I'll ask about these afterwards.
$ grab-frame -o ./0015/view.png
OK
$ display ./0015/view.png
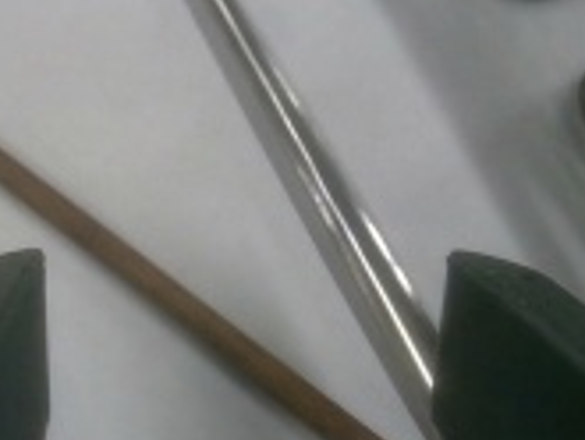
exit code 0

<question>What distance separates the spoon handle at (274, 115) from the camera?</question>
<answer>15.7 centimetres</answer>
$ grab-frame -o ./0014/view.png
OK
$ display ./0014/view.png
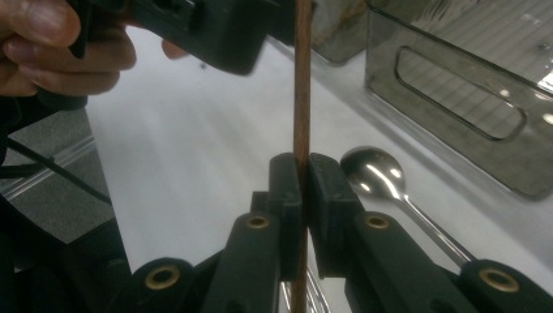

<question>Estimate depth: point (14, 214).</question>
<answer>36.1 centimetres</answer>
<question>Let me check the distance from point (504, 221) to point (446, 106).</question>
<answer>9.3 centimetres</answer>
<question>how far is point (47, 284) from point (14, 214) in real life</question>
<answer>14.6 centimetres</answer>
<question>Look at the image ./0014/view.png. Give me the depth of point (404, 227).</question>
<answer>18.4 centimetres</answer>
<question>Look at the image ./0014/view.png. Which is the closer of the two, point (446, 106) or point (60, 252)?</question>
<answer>point (446, 106)</answer>
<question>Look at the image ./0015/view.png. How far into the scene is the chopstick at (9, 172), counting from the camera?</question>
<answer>14.2 centimetres</answer>
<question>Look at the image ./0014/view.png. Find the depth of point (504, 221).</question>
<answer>17.4 centimetres</answer>
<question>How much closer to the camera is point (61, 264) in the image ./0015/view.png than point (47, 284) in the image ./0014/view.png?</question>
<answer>13.8 centimetres</answer>
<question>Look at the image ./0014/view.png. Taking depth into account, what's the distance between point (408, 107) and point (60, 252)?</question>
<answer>38.7 centimetres</answer>
